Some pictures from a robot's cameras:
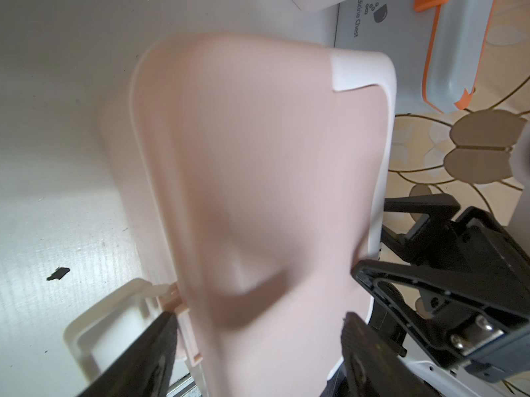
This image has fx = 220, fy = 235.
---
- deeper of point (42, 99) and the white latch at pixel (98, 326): point (42, 99)
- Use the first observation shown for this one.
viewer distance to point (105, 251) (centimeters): 18
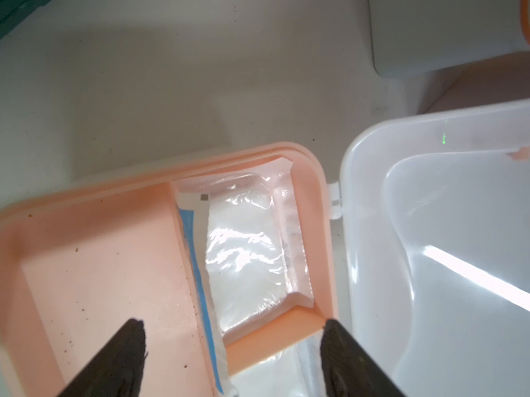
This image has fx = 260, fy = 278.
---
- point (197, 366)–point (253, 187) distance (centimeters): 11
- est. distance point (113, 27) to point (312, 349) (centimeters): 26
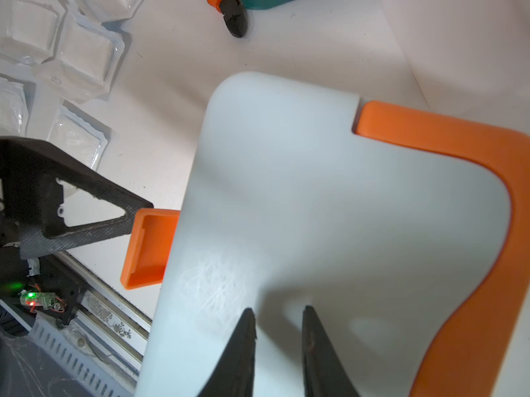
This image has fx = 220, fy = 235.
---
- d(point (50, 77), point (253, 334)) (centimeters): 43
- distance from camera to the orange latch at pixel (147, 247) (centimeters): 16
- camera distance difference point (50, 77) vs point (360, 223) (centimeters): 23
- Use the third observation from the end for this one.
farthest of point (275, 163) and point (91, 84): point (91, 84)
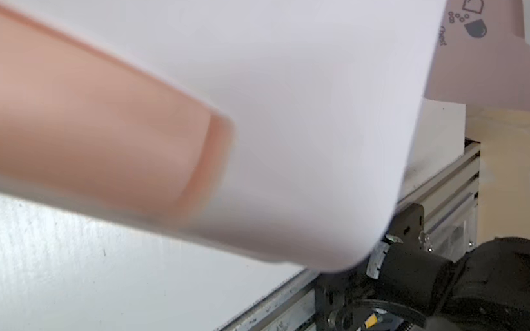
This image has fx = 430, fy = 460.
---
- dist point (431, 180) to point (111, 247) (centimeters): 43
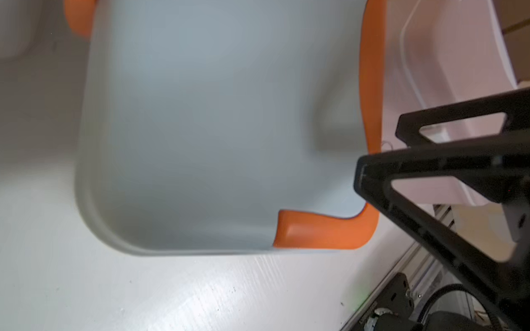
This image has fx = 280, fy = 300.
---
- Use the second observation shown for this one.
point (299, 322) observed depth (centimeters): 17
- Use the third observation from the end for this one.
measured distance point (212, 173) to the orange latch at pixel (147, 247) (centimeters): 8
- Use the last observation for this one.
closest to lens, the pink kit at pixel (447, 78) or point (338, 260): pink kit at pixel (447, 78)
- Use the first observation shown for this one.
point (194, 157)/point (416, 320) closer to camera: point (194, 157)
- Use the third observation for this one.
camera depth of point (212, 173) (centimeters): 11
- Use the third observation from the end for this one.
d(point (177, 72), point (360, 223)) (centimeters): 29
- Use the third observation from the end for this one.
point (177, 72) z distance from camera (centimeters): 28
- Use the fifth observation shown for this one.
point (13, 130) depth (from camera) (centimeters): 20
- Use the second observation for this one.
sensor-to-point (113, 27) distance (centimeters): 18
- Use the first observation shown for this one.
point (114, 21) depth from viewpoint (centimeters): 16
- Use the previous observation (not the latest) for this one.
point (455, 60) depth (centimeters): 43
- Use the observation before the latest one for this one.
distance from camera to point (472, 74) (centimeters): 43
